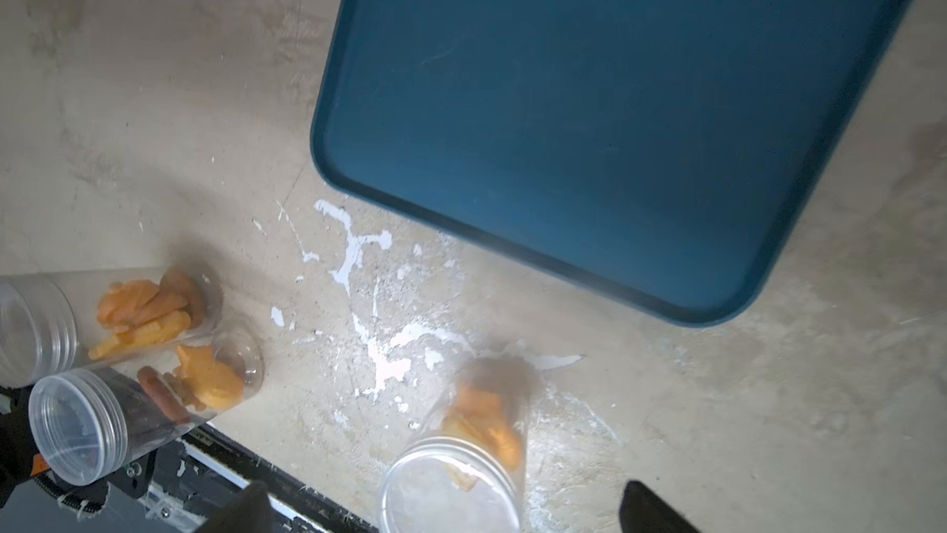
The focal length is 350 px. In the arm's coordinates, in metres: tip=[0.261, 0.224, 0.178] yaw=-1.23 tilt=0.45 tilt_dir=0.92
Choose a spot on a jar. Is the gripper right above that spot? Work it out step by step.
Jar: pixel (110, 409)
Spot straight below the gripper: (505, 356)
Gap right in the picture ≈ -0.222 m
Gap up in the picture ≈ -0.021 m
Picture right, in the arm's axes = (cos(yaw), sin(yaw)) = (cos(-1.23), sin(-1.23)) = (0.334, -0.942)
Picture up, in the arm's axes = (-sin(yaw), cos(yaw)) = (0.942, 0.334)
Move = gap right × picture right + gap up × picture up = -0.222 × (0.334, -0.942) + (-0.021) × (0.942, 0.334) = (-0.094, 0.202) m
Target = tip + move = (0.261, 0.224) + (-0.094, 0.202) = (0.167, 0.426) m
Length of the move = √((-0.094)² + 0.202²) = 0.223 m
Lined up (within 0.02 m)? 0.223 ≥ 0.02, so no
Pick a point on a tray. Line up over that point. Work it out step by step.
Tray: pixel (611, 131)
Spot straight below the gripper: (505, 356)
Gap right in the picture ≈ 0.062 m
Gap up in the picture ≈ 0.139 m
Picture right, in the arm's axes = (cos(yaw), sin(yaw)) = (cos(-1.23), sin(-1.23)) = (0.334, -0.942)
Picture up, in the arm's axes = (-sin(yaw), cos(yaw)) = (0.942, 0.334)
Move = gap right × picture right + gap up × picture up = 0.062 × (0.334, -0.942) + 0.139 × (0.942, 0.334) = (0.152, -0.012) m
Target = tip + move = (0.261, 0.224) + (0.152, -0.012) = (0.413, 0.212) m
Length of the move = √(0.152² + (-0.012)²) = 0.152 m
Lined up to begin with (within 0.02 m)? 0.152 ≥ 0.02, so no
